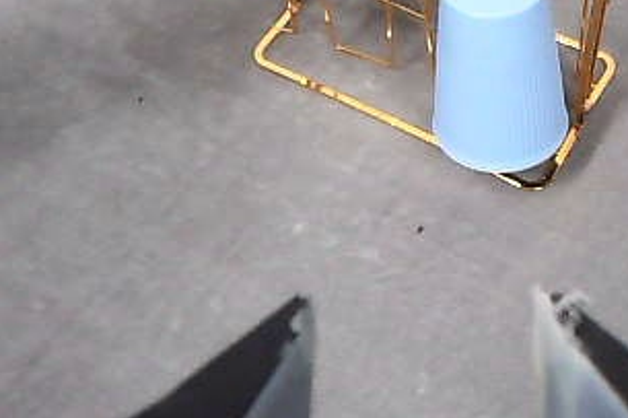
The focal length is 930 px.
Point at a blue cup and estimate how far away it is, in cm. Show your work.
Pixel: (499, 99)
Edge pixels: (437, 61), (556, 61)
Size in the image = 556 - 437 = 119 px
Actual size ≈ 6.6 cm
Depth = focal length × actual size / size in the image = 930 × 6.6 / 119 = 51.6 cm
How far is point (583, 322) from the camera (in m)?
0.119
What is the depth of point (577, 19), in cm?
66.2
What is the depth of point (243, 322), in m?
0.527
